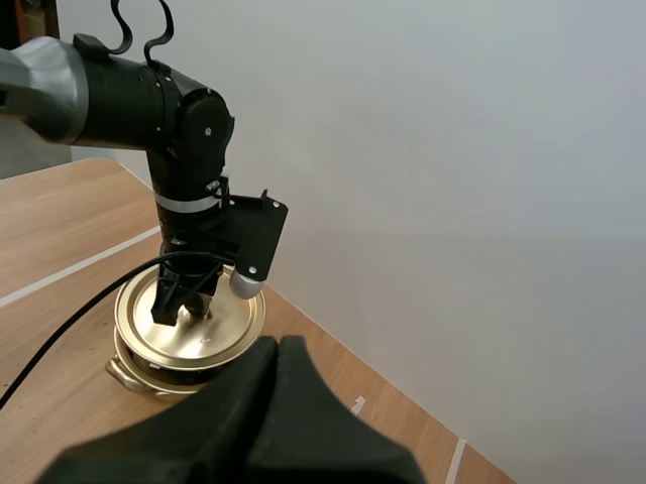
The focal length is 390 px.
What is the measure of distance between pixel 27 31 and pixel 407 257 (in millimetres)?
2284

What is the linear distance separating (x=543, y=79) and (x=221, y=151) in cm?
29.8

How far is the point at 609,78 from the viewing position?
33.3cm

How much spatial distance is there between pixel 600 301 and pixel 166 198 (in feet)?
1.47

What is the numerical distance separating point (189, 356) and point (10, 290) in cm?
28.4

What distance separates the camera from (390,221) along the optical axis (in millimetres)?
507

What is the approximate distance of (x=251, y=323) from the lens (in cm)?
48.5

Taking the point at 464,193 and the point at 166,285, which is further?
the point at 464,193

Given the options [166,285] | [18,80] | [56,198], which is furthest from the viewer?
[56,198]

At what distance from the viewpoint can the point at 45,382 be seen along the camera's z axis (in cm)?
45.1

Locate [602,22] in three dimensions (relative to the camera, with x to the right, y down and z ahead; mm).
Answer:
(229, -185, 321)

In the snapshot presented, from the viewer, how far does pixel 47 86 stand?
21.6cm

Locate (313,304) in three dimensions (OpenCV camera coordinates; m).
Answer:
(-0.020, 0.096, 0.650)

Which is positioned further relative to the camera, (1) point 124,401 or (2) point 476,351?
(2) point 476,351

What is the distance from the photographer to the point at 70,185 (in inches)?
26.88

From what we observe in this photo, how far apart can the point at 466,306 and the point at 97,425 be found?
46.3 cm

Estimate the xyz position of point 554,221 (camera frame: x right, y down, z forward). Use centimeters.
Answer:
(23.8, -2.6, 40.4)

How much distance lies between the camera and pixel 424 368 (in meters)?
0.58

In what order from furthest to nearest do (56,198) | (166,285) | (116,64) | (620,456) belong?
(56,198) > (620,456) > (166,285) > (116,64)

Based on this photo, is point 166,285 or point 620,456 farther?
point 620,456

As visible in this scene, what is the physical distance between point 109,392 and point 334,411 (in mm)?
500

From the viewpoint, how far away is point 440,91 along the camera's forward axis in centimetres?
40.7

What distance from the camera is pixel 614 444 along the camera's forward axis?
47.8 cm
